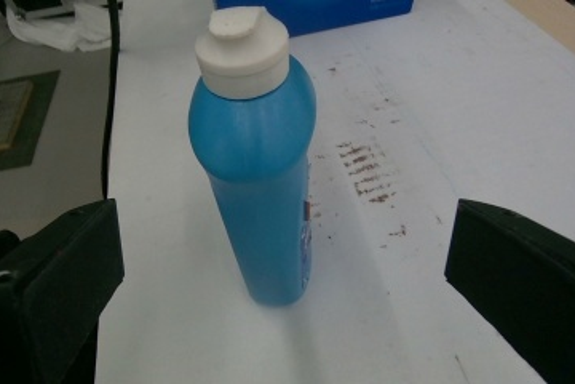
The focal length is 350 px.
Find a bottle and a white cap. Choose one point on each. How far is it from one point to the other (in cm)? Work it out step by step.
Bottle: at (253, 100), depth: about 12.1 cm
White cap: at (241, 48), depth: about 10.9 cm
Difference across the image: about 1.4 cm
Depth difference = 12.1 - 10.9 = 1.2 cm
Straight-line distance = sqrt(difference across the image^2 + depth difference^2) = sqrt(1.4^2 + 1.2^2) = 1.8 cm
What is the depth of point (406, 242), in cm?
26.8
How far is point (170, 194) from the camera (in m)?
0.322
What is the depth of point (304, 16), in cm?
42.6
